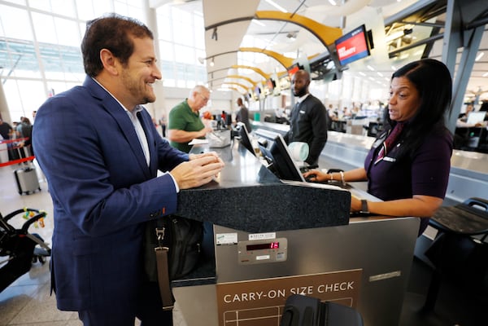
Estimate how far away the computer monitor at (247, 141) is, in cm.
174.1
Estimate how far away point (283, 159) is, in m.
0.943
